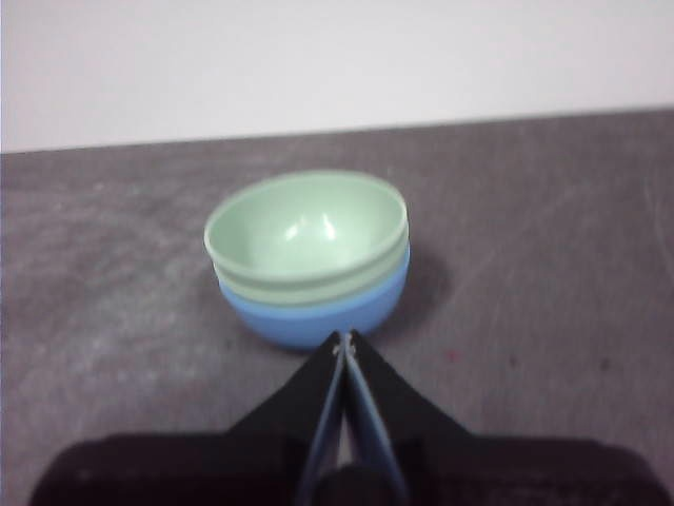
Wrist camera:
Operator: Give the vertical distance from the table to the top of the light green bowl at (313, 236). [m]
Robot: Its top is 0.085 m up.
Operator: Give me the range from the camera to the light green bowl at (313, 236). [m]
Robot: Somewhere near 0.392 m.
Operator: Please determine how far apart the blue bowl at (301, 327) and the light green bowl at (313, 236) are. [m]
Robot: 0.119 m
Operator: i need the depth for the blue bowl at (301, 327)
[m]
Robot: Roughly 0.288 m.
